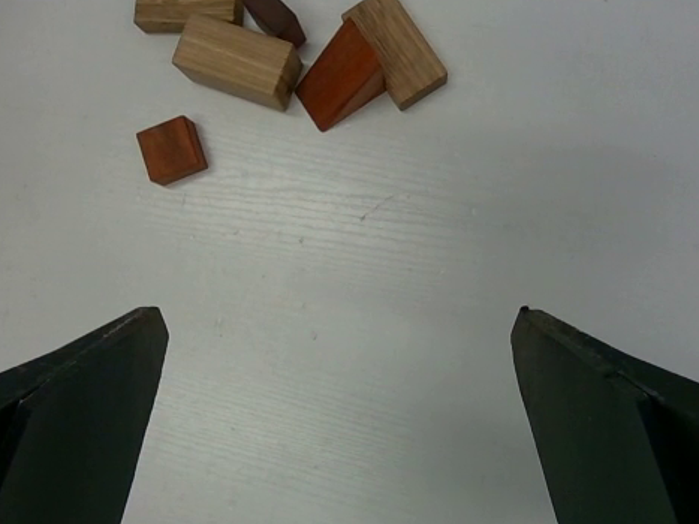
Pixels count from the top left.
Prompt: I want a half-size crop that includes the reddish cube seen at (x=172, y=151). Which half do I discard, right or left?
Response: right

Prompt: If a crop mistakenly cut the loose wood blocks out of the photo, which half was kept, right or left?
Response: right

